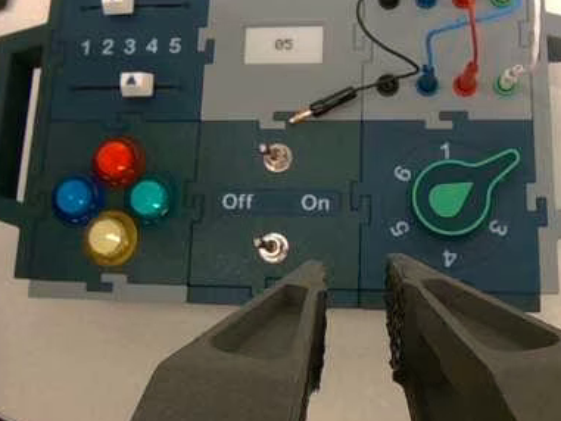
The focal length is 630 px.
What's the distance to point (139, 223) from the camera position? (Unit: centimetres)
Approximately 38.6 centimetres.

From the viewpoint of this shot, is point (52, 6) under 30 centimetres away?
No.

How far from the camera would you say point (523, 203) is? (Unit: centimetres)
Approximately 34.8 centimetres.

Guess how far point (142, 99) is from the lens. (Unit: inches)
Approximately 15.7 inches.

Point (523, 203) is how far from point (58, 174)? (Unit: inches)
Approximately 11.1 inches.

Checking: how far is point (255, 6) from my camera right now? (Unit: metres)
Approximately 0.395 metres.

